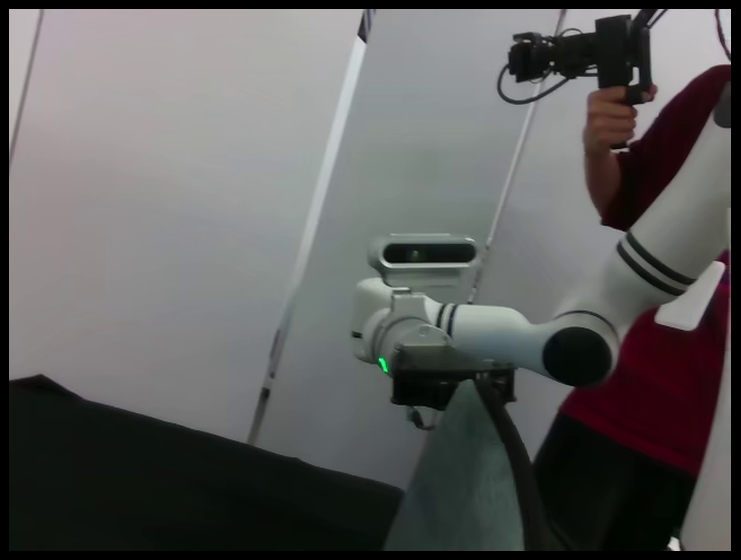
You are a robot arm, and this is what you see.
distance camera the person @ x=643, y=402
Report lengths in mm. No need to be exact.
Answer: 995 millimetres.
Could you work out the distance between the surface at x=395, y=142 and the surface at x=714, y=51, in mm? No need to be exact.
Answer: 723 millimetres.
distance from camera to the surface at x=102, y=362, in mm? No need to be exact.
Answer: 947 millimetres.
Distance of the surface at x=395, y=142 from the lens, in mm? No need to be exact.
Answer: 1542 millimetres.
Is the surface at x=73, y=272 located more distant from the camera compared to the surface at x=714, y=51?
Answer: No.
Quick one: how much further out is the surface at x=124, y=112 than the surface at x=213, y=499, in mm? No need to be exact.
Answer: 124 millimetres.
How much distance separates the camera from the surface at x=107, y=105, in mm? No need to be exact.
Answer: 901 millimetres.
